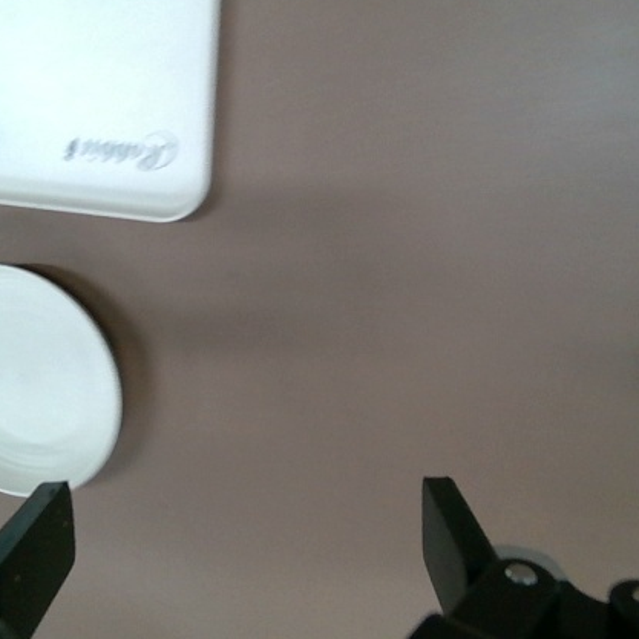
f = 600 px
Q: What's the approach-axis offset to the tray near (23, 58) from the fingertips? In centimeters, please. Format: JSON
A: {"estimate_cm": 28.8}
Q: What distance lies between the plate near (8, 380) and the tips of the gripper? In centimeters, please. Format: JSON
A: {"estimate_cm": 40.3}
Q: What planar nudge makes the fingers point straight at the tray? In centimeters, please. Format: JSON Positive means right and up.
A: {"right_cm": -17.8, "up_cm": 18.4}
